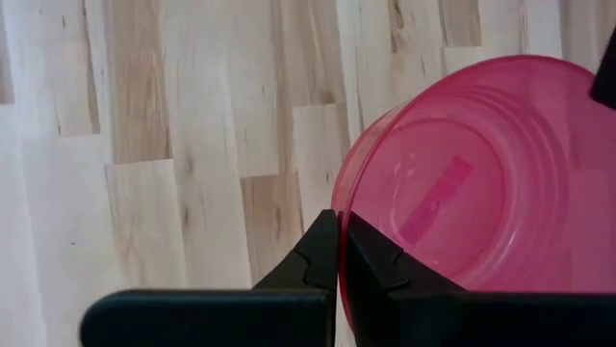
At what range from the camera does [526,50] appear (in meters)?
0.286

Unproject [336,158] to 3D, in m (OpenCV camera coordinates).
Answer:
(0.020, -0.015, 0.246)

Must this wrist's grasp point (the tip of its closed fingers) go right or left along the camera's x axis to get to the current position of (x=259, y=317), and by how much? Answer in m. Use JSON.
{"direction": "left", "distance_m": 0.016}

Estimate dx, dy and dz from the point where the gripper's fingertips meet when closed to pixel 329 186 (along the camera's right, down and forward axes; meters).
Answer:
(0.005, -0.012, 0.136)

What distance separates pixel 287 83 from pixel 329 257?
0.191 m

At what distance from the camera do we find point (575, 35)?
0.299 metres

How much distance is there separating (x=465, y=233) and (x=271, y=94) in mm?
163

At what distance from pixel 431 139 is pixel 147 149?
0.610 feet

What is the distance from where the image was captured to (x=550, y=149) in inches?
5.04

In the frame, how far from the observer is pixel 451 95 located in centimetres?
12.2

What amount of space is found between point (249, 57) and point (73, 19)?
117mm

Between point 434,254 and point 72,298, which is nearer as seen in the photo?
point 434,254

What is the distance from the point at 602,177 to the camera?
0.122 meters

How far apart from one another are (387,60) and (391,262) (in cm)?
22.4

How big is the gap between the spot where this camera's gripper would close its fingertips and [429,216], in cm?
5.1

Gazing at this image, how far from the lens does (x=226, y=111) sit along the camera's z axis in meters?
0.228

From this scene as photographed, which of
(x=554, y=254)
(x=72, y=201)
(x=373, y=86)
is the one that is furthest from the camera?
(x=373, y=86)

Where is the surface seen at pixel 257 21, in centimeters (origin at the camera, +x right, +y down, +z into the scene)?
(-4.0, -11.7, 23.3)

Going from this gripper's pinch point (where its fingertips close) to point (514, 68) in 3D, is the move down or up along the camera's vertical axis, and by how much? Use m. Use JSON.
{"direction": "up", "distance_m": 0.058}

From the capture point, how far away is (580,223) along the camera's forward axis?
0.422 ft

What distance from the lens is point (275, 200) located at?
23.6 centimetres

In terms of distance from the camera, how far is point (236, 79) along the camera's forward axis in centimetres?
23.0

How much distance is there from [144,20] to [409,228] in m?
0.222

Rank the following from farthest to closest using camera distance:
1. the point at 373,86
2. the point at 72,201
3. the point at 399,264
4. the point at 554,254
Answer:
the point at 373,86 > the point at 72,201 > the point at 554,254 > the point at 399,264

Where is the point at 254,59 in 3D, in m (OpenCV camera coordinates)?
(-0.042, -0.088, 0.233)

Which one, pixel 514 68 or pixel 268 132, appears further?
pixel 268 132

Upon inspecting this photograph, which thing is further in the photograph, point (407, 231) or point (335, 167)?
point (335, 167)
